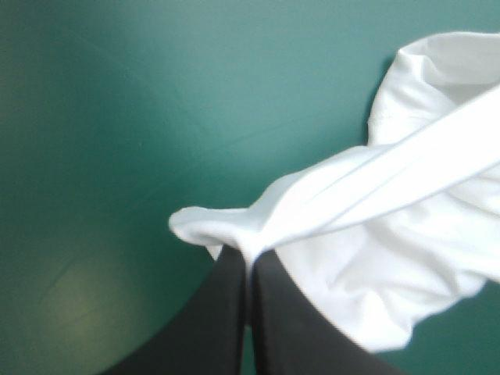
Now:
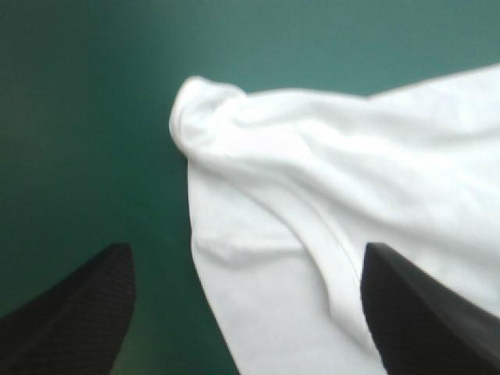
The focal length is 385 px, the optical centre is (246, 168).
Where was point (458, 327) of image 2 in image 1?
on the gripper
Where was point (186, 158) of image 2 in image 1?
out of view
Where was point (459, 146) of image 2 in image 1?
out of view
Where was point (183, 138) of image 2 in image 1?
out of view
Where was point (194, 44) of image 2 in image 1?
out of view
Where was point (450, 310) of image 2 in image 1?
on the gripper
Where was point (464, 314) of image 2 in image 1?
on the gripper
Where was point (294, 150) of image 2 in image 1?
out of view
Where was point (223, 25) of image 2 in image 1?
out of view
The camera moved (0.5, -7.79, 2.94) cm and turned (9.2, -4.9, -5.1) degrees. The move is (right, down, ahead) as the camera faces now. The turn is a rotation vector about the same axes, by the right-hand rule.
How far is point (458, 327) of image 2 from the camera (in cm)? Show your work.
Same point in image 1: it moves with the camera, so can't triangulate
Estimated depth ≈ 7.3 cm
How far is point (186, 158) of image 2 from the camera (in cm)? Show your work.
Same point in image 1: out of view, so can't triangulate
Estimated depth ≈ 26.1 cm
